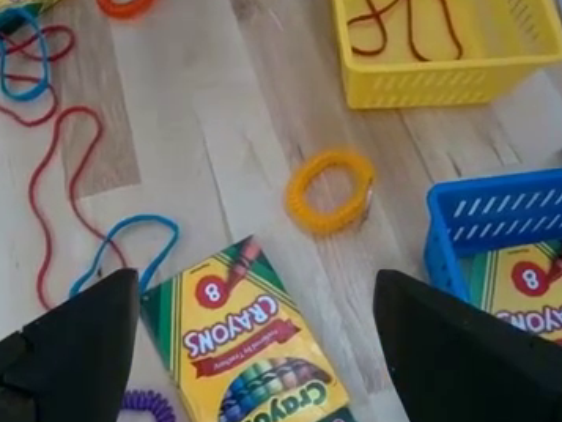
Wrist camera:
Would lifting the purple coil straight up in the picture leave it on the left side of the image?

Yes.

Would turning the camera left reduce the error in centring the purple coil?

Yes.

